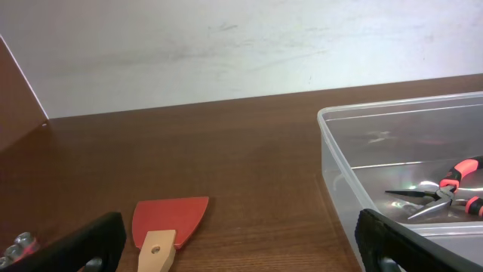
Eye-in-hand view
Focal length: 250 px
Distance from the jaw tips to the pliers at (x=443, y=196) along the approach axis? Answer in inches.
Approx. 5.9 in
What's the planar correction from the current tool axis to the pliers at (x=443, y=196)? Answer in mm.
Right by 232 mm, down by 111 mm
